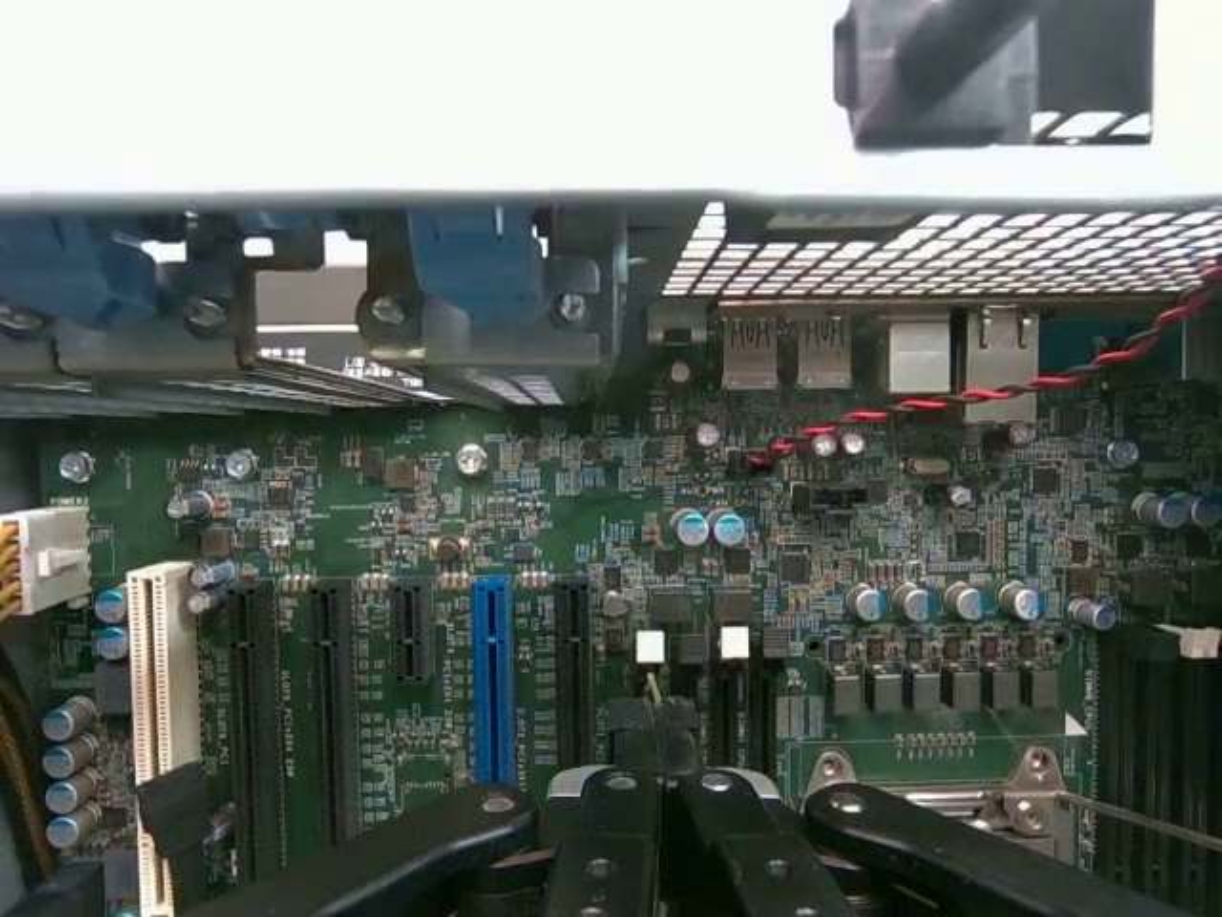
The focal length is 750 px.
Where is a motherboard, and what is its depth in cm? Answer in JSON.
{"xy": [440, 600], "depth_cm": 19.4}
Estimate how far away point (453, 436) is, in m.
0.192
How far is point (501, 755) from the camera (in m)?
0.188
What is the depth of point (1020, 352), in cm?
16.6
